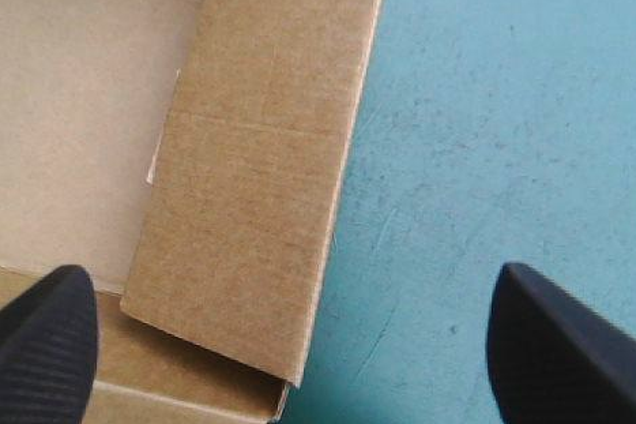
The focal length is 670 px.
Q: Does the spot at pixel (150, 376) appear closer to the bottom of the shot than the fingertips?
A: Yes.
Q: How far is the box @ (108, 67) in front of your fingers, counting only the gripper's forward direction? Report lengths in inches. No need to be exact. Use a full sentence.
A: In the gripper's forward direction, the gap from the tips to the box @ (108, 67) measures 11 inches.
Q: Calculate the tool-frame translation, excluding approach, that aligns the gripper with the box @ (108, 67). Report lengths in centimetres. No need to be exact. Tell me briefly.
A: The gripper should go 10 centimetres left and 3 centimetres down.
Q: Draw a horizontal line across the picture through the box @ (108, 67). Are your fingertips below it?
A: Yes.
